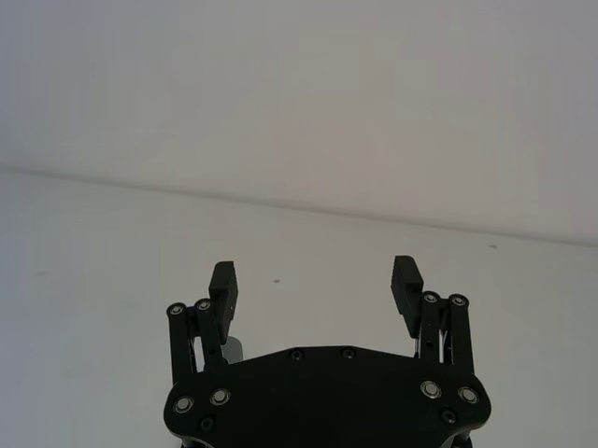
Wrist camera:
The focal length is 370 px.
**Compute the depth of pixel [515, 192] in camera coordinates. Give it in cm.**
38.9 cm

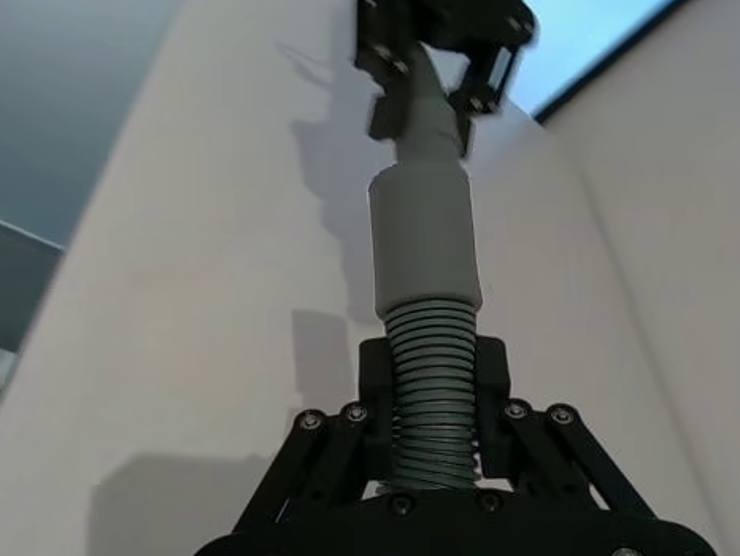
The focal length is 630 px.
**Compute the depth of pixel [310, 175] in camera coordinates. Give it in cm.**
40.5 cm

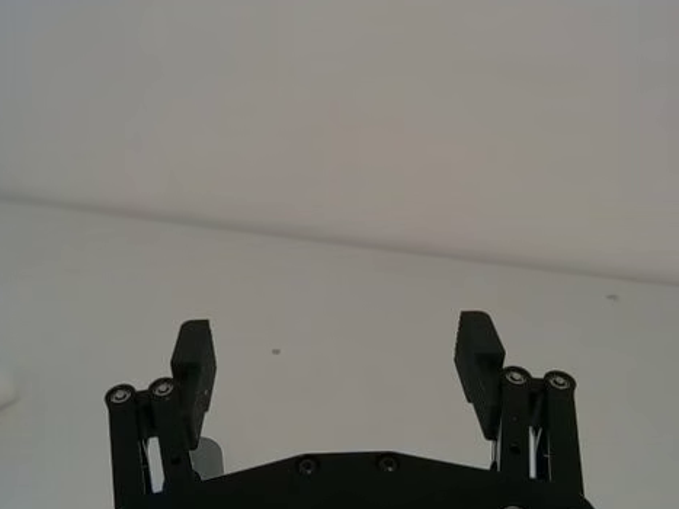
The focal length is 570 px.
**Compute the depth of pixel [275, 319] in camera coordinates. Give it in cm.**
37.7 cm

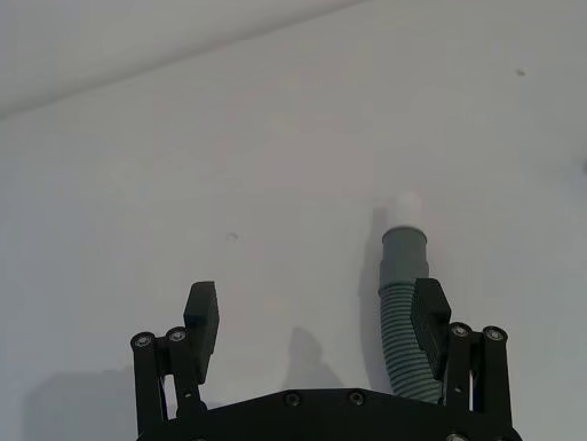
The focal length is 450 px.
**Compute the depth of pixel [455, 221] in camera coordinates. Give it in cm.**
25.0 cm

